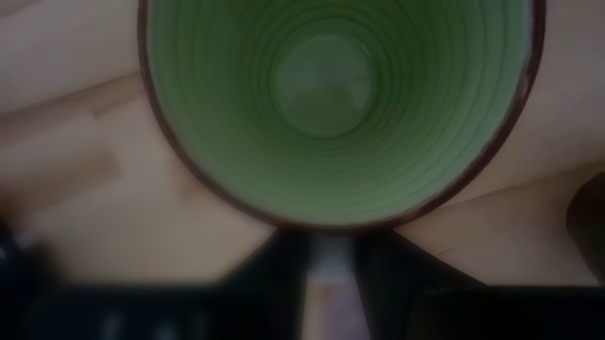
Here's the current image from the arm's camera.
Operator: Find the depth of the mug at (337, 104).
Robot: About 13.5 centimeters.
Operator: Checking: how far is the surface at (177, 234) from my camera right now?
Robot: Approximately 21.5 centimeters.
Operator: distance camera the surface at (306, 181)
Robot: Looks like 9.3 centimeters.
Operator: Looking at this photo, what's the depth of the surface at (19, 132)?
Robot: 20.1 centimeters from the camera.
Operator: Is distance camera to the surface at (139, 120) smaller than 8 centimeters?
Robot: nope
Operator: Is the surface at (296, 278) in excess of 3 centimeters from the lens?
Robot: yep
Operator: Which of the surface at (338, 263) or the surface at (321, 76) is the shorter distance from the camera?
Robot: The surface at (338, 263) is in front.
